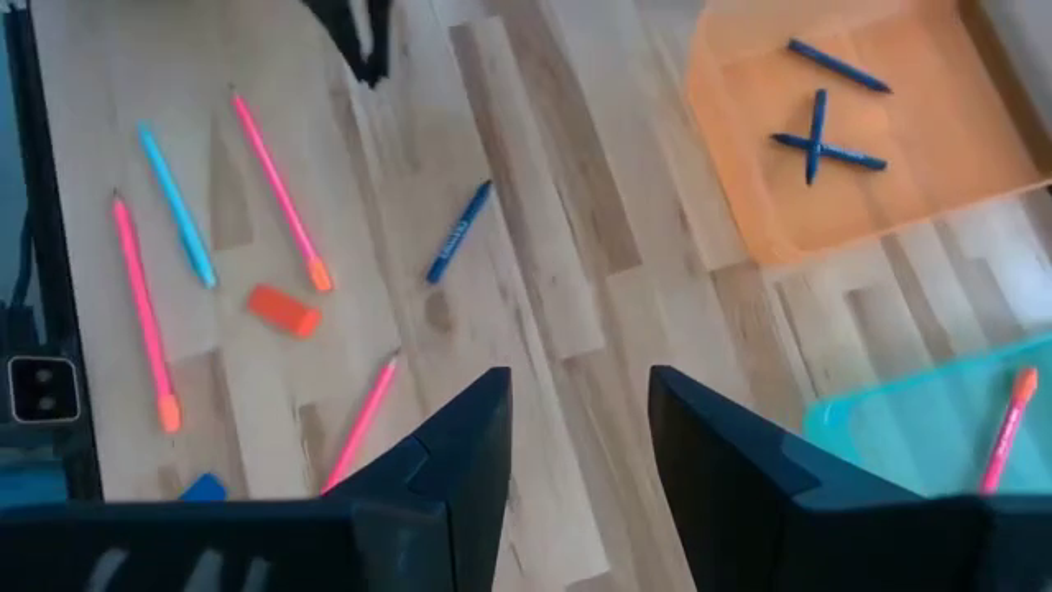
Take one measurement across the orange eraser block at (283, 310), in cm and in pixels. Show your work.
Physical size ~ 5.3 cm
Endpoints: (250, 294), (315, 327)
Size in the image = sqrt((315 - 250)**2 + (327 - 294)**2) = 73 px
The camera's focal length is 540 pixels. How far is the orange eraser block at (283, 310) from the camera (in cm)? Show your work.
Depth = focal length * physical size / size in the image = 540 * 5.3 / 73 = 39.2 cm
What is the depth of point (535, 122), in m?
0.415
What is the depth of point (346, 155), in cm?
40.8
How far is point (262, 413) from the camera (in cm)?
37.0
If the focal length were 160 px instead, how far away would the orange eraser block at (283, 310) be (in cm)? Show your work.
Depth = focal length * physical size / size in the image = 160 * 5.3 / 73 = 11.6 cm
